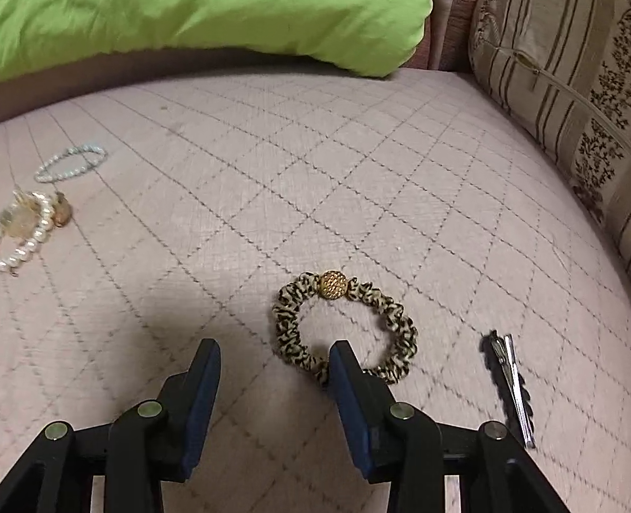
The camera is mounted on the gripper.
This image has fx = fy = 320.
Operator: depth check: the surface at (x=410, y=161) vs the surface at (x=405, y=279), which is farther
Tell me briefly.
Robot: The surface at (x=410, y=161) is deeper.
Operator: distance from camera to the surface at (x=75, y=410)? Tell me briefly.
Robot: Estimated at 105 millimetres.
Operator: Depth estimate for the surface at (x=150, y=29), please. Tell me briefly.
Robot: It's roughly 234 millimetres from the lens.
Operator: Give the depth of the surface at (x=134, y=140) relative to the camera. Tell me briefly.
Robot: It's 225 millimetres away.
